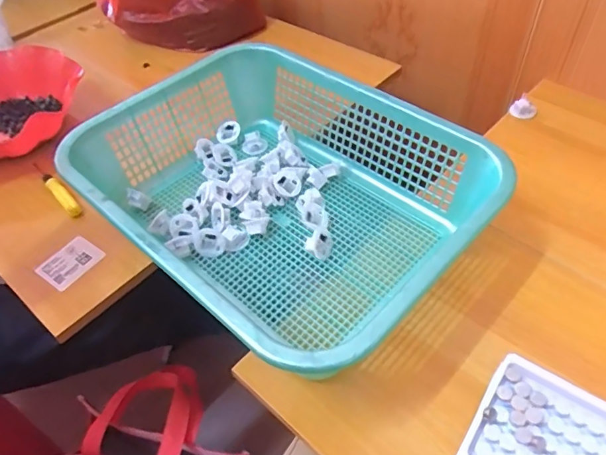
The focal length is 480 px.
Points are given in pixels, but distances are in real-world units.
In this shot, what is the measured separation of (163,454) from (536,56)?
724 mm

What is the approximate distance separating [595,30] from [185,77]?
52.4 centimetres

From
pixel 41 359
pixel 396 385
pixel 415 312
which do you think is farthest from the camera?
pixel 41 359

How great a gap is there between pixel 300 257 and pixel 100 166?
0.249 meters

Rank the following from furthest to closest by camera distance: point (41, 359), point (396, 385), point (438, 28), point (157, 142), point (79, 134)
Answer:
point (438, 28) > point (41, 359) > point (157, 142) > point (79, 134) > point (396, 385)

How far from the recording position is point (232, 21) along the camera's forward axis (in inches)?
31.60

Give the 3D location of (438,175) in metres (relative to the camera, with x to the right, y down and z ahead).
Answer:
(0.144, -0.055, 0.510)

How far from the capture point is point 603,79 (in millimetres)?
646

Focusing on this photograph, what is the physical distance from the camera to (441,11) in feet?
2.458

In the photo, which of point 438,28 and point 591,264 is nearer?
point 591,264

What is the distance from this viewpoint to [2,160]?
631 millimetres

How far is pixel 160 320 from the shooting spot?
0.776m

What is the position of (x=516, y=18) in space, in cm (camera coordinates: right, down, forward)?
(29.8, -29.2, 66.9)

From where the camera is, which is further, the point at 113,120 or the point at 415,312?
the point at 113,120

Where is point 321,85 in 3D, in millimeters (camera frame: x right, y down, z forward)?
(21, -167, 565)

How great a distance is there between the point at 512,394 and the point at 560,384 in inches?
1.60

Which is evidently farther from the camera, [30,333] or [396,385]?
[30,333]

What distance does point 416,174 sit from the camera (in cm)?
53.0

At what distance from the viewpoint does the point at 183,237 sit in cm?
50.9

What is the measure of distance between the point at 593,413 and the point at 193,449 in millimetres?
435

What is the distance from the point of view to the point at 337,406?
0.405 metres

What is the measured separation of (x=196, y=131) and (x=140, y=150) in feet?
0.255

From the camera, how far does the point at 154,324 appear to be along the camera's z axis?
77.1cm
